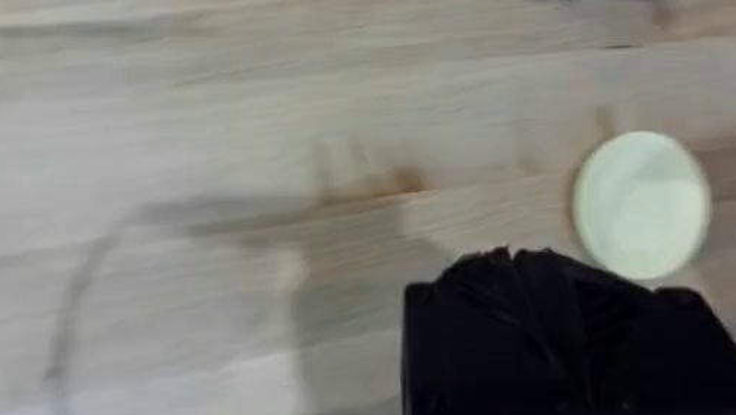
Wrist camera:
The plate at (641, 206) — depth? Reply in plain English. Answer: Roughly 16.2 inches from the viewpoint.
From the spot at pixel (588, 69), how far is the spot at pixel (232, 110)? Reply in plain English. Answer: roughly 10.7 inches
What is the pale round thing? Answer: It is a plain, pale greenish-white disc, perhaps a lid or small plate.
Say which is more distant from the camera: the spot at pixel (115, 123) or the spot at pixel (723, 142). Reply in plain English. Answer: The spot at pixel (723, 142), by depth.
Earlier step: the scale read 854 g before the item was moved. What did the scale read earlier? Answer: 854 g
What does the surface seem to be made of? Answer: Wood or wood-look material
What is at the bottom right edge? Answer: Seemingly the black gripper
